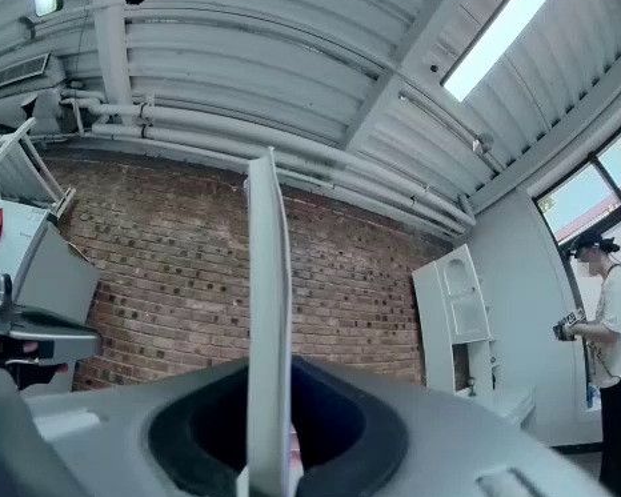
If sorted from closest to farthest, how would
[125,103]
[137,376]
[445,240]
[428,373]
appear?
[137,376] → [125,103] → [428,373] → [445,240]

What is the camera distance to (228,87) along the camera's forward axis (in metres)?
1.206

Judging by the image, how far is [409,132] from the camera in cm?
160.7

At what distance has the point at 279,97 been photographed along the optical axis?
133.3cm

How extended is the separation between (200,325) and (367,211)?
5.608 ft

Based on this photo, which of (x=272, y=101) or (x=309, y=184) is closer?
(x=272, y=101)

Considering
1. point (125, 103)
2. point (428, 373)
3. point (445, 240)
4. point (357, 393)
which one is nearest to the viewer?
point (357, 393)

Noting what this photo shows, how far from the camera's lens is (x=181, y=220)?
3.743ft

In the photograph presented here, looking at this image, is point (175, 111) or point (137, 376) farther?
point (175, 111)

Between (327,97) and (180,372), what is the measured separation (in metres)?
2.025

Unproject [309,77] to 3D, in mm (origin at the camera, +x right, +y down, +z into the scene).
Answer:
(32, -1223, 1223)

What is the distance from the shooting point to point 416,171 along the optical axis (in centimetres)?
195.6

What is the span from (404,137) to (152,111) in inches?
78.13

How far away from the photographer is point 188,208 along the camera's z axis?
1197 mm

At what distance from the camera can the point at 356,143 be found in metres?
1.512

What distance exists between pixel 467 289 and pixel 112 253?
7.600ft

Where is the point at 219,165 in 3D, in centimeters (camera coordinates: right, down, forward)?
(-71.3, -67.4, 145.3)

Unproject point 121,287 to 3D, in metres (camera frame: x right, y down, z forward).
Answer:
(-1.028, 0.206, 0.814)

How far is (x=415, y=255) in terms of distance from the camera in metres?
1.972

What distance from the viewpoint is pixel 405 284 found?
1722 millimetres

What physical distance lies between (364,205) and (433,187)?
3.136ft

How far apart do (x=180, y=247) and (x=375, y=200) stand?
1.622 meters

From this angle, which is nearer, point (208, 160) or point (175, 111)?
point (175, 111)
